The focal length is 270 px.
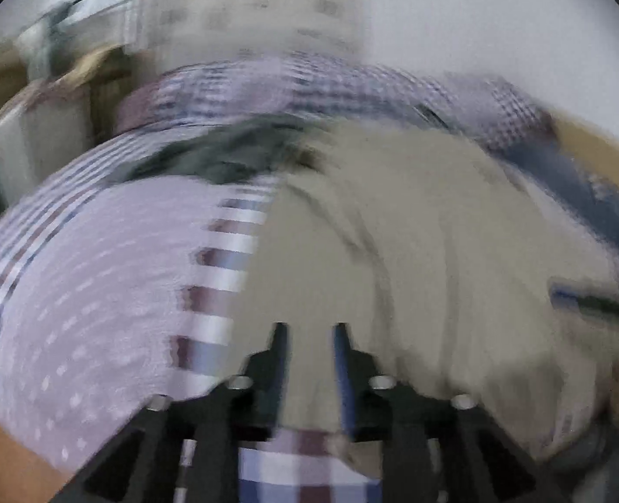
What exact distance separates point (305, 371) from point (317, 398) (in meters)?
0.021

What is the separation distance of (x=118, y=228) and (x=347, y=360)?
11.34 inches

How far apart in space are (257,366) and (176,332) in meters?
0.119

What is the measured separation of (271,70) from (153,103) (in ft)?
1.351

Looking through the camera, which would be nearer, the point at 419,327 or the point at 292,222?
the point at 419,327

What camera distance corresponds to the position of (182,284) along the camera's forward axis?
206mm

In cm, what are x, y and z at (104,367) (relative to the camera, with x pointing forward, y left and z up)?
(14.2, 15.3, -8.4)

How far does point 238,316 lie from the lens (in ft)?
0.629

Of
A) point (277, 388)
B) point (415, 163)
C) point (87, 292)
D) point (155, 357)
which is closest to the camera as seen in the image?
point (277, 388)

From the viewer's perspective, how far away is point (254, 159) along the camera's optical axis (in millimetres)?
427

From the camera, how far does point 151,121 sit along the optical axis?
0.698 metres

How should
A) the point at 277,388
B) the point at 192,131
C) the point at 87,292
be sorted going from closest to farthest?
the point at 277,388
the point at 87,292
the point at 192,131

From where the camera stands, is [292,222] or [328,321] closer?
[328,321]

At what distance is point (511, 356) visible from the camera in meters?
0.173

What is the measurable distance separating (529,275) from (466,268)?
0.341ft

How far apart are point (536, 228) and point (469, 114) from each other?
2.337ft

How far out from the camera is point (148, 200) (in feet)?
1.017

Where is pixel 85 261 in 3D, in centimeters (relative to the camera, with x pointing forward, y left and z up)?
(20.5, 23.0, -0.7)

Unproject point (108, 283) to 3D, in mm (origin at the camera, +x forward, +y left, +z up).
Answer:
(191, 180, -26)

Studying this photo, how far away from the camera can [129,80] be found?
0.939m

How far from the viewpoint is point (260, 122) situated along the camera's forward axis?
482 millimetres

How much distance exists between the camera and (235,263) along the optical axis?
230mm
